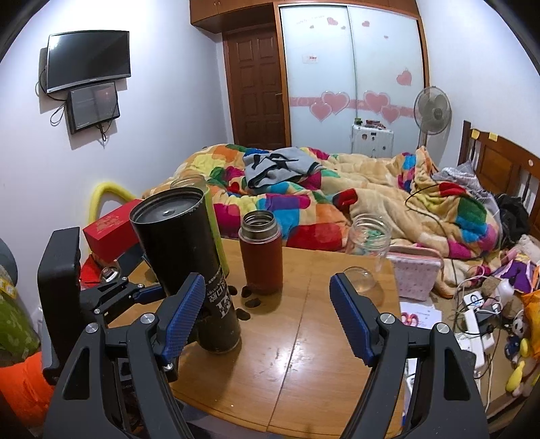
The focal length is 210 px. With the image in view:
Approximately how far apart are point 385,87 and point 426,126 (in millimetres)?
672

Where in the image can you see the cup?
[189, 270]

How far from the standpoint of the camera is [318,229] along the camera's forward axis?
592 mm

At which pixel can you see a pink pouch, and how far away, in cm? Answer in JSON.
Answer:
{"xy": [417, 274], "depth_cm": 42.2}

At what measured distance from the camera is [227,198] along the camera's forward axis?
27.67 inches

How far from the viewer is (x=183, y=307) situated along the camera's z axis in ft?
0.275

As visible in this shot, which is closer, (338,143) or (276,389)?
(276,389)

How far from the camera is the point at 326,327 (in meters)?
0.265

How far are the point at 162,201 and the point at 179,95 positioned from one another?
2236 millimetres

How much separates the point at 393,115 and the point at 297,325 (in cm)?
225.0

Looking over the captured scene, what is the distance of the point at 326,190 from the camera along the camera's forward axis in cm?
80.8

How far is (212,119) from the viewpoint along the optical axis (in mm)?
2454

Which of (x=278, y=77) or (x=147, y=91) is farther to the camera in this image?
(x=278, y=77)

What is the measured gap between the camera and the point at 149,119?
4.762 feet

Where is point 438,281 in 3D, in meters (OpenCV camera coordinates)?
(0.497, 0.163, 0.428)

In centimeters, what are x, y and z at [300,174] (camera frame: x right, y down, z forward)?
(14.7, -20.5, 84.2)

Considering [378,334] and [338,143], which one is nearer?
[378,334]

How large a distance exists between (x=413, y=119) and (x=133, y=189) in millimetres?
2746

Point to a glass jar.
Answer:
(370, 250)

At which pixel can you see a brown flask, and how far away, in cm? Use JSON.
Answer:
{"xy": [261, 257], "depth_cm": 28.4}

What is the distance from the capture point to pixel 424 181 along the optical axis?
63.3cm
